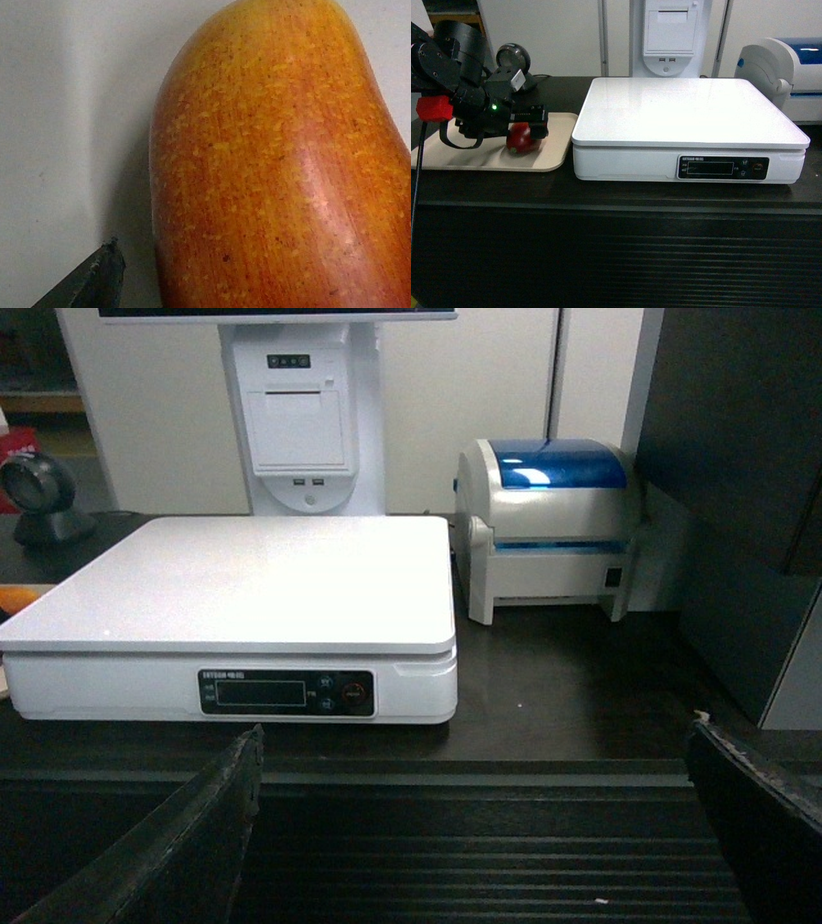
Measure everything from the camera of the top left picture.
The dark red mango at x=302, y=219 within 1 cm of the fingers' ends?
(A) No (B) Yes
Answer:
(A) No
